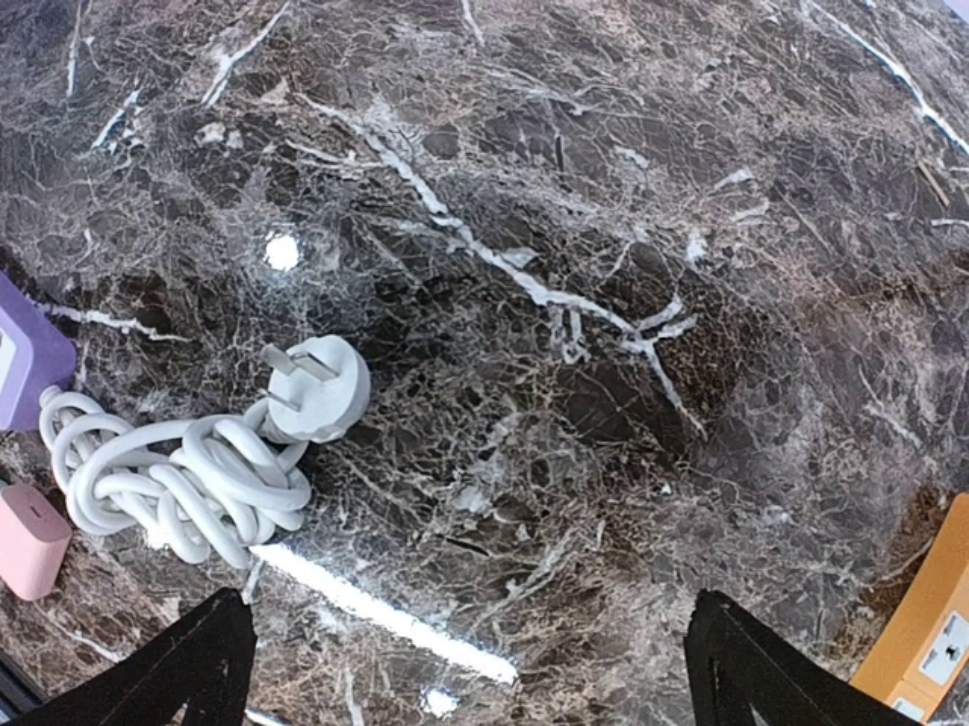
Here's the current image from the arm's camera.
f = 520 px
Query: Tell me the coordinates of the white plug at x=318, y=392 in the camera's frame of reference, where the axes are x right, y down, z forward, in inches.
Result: (-1.8, 0.3, 6.1)
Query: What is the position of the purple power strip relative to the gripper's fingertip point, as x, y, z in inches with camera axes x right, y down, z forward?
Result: (-7.6, -2.1, 3.3)
